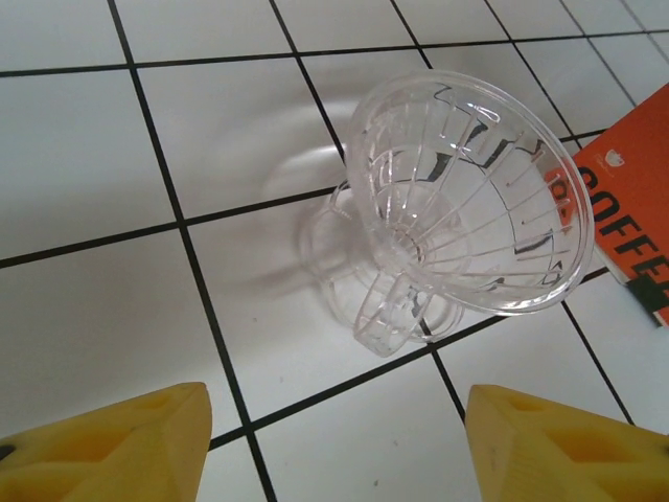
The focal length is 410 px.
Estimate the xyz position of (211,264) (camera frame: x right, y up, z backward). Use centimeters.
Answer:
(-5.8, -0.5, -19.8)

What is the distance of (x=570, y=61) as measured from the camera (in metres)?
0.36

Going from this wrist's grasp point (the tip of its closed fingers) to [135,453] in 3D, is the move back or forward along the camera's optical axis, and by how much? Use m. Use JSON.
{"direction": "back", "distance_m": 0.031}

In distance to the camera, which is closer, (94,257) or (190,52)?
(94,257)

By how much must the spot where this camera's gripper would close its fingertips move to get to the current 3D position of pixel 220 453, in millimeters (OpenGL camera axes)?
(-48, -48, -75)

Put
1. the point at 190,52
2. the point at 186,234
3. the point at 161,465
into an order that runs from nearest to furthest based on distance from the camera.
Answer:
the point at 161,465
the point at 186,234
the point at 190,52

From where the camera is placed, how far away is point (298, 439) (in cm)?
17.9

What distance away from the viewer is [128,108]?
0.22 meters

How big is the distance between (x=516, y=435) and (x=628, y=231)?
24.3 cm

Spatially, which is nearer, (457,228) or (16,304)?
(16,304)

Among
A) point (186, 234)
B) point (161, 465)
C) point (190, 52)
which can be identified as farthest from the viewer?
point (190, 52)

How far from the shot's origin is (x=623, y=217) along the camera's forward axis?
9.94 inches

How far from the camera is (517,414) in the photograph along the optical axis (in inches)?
2.93

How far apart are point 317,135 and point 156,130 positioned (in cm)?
8.9

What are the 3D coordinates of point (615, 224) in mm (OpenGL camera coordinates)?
(179, 18, -259)

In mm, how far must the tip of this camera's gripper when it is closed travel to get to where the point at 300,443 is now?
99

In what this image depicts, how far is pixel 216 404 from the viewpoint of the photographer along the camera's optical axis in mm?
175

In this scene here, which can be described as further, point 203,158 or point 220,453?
point 203,158

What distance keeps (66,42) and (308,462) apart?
0.811 feet

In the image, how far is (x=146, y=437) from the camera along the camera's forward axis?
67 millimetres

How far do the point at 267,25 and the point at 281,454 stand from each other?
25.4cm

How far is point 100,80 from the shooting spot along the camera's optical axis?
8.59 inches

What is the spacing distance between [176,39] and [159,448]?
24.5 cm

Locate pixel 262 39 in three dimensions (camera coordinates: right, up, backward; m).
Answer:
(-0.045, 0.137, -0.264)

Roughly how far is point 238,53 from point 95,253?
0.15m

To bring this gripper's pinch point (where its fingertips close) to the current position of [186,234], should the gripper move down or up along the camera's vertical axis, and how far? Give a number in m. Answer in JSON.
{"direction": "up", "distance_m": 0.043}

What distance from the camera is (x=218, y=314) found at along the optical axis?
0.19 meters
